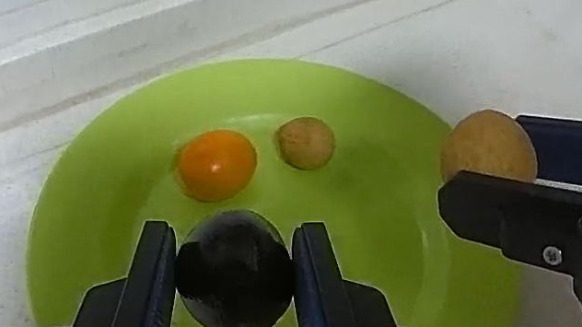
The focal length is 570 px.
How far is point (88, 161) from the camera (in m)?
0.267
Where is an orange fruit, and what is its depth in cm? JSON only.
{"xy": [216, 166], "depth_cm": 25.4}
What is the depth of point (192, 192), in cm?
25.6
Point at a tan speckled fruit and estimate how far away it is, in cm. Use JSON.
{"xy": [487, 145], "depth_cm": 13.5}
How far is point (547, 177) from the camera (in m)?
0.144
